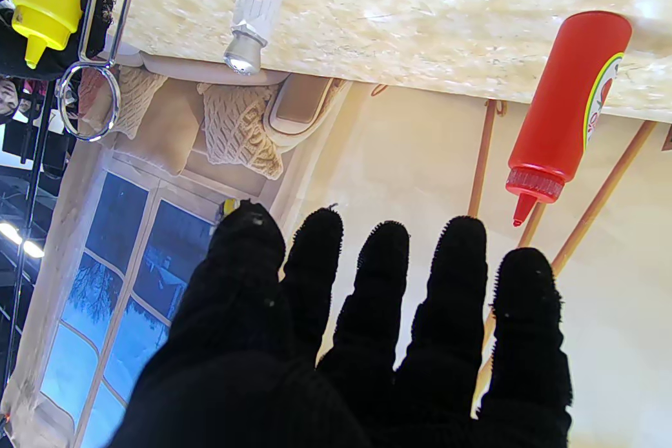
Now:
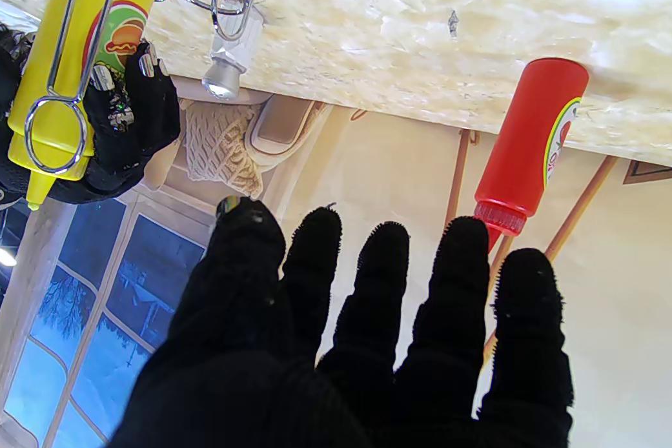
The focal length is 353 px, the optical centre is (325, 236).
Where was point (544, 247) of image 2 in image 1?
[575, 220]
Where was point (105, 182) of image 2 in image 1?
moved
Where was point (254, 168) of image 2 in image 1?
[274, 149]
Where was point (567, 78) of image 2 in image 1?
[609, 32]
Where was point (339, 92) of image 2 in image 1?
[359, 67]
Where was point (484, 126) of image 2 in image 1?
[512, 95]
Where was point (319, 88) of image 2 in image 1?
[338, 64]
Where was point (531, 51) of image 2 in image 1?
[570, 6]
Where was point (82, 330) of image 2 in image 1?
[111, 314]
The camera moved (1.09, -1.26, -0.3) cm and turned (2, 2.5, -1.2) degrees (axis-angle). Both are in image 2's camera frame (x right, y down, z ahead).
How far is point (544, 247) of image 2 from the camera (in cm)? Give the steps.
Match in image 1: (575, 220)
Lens distortion: small
Corrected for the turn = (575, 220) rotated by (-2, -2.5, 1.2) degrees = (553, 238)
Disparity in x = 553 - 544 = 9 px, too small to triangulate
Estimated depth: about 43.8 cm
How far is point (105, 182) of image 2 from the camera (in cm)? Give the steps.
Match in image 1: it moved, so can't triangulate
Estimated depth: about 22.4 cm
